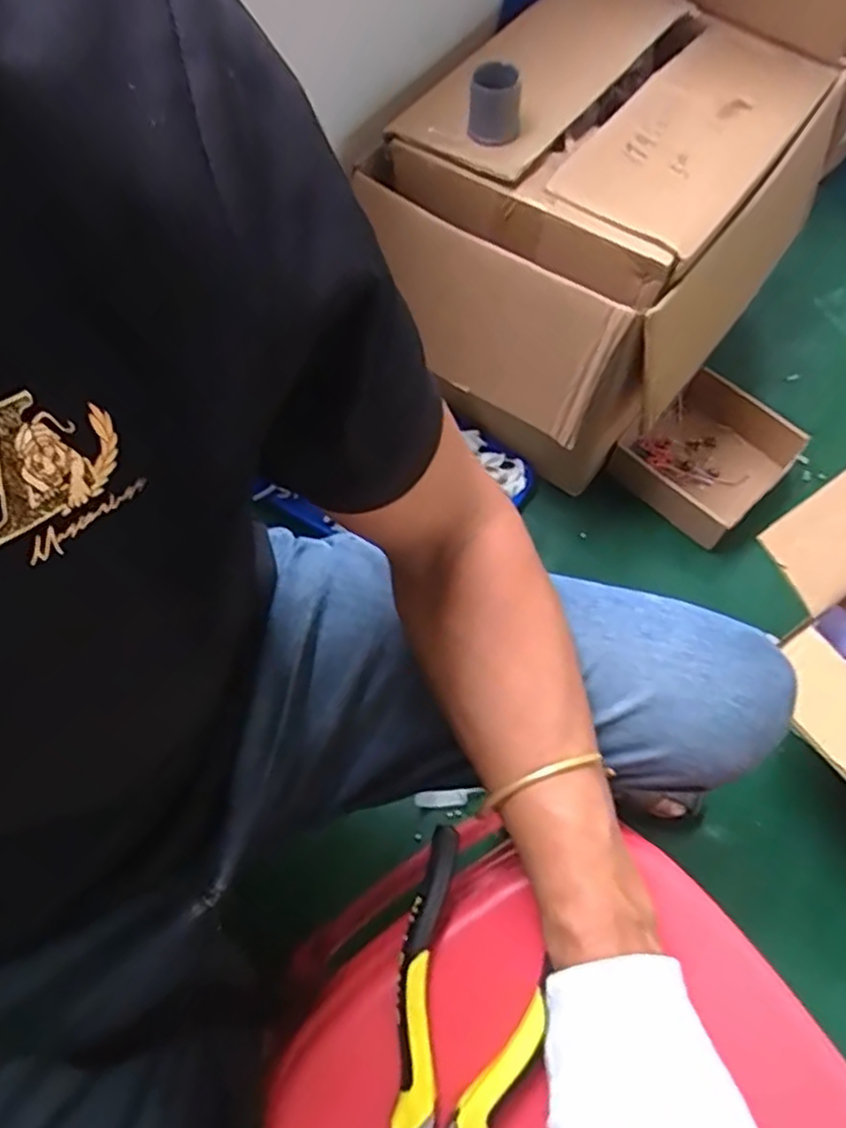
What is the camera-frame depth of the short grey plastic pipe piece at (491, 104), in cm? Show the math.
Edges: (495, 61), (492, 146)
True size parallel to the image plane ~ 8.5 cm
Apparent size = sqrt((495 - 492)**2 + (146 - 61)**2) = 85 px
Focal length ~ 700 px
Depth = focal length * true size / apparent size = 700 * 8.5 / 85 = 70.0 cm
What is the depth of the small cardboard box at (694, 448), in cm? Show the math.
Edges: (750, 395), (659, 514)
True size parallel to the image plane ~ 21.1 cm
Apparent size = sqrt((750 - 659)**2 + (514 - 395)**2) = 150 px
Depth = focal length * true size / apparent size = 700 * 21.1 / 150 = 98.5 cm
